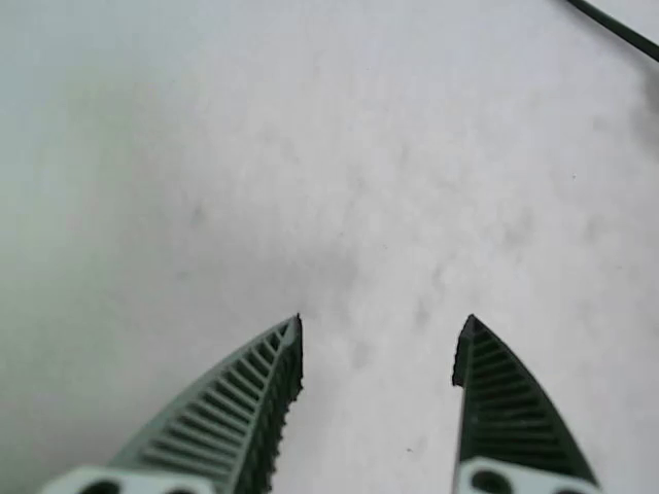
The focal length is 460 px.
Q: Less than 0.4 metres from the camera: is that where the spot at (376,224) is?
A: yes
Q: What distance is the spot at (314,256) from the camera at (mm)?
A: 180 millimetres
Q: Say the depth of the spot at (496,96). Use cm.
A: 18.7 centimetres
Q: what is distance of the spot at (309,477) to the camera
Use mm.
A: 164 millimetres
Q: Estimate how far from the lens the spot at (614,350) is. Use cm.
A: 16.4 centimetres
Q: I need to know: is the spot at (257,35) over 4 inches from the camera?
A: yes
